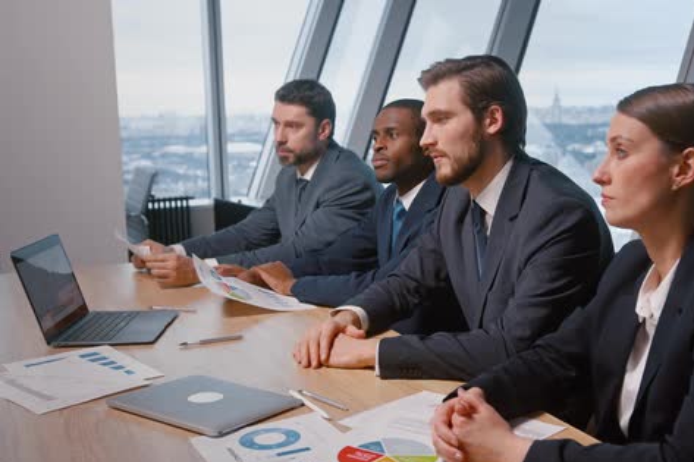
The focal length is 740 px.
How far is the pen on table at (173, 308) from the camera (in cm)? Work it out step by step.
Endpoints: (150, 308), (196, 310)
Real size ≈ 14.1 cm
Size in the image = √((196 - 150)² + (310 - 308)²) = 46 px
Depth = focal length × real size / size in the image = 740 × 14.1 / 46 = 226.8 cm
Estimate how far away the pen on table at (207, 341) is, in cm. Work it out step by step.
Endpoints: (178, 345), (243, 336)
Real size ≈ 17.2 cm
Size in the image = √((243 - 178)² + (345 - 336)²) = 66 px
Depth = focal length × real size / size in the image = 740 × 17.2 / 66 = 192.8 cm
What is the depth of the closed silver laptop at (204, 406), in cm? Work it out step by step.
Endpoints: (108, 400), (301, 404)
Real size ≈ 38.4 cm
Size in the image = √((301 - 108)² + (404 - 400)²) = 193 px
Depth = focal length × real size / size in the image = 740 × 38.4 / 193 = 147.2 cm
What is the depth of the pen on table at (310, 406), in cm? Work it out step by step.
Endpoints: (289, 389), (330, 419)
Real size ≈ 10.2 cm
Size in the image = √((330 - 289)² + (419 - 389)²) = 51 px
Depth = focal length × real size / size in the image = 740 × 10.2 / 51 = 148.0 cm
